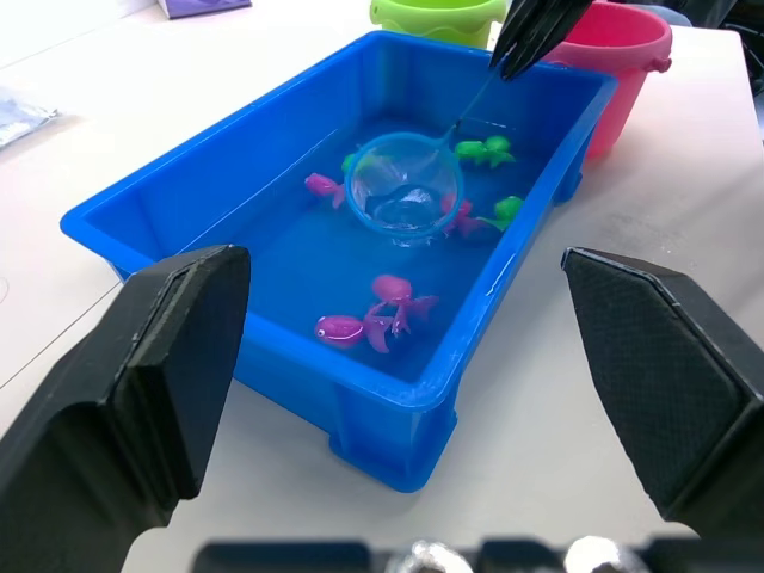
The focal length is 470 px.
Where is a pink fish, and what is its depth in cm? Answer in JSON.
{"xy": [319, 185], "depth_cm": 32.3}
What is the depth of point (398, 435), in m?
0.179
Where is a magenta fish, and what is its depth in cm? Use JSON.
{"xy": [343, 333], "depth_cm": 23.9}
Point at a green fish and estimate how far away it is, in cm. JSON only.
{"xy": [505, 209], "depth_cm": 31.0}
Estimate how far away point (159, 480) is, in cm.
6.4
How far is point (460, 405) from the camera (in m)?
0.228
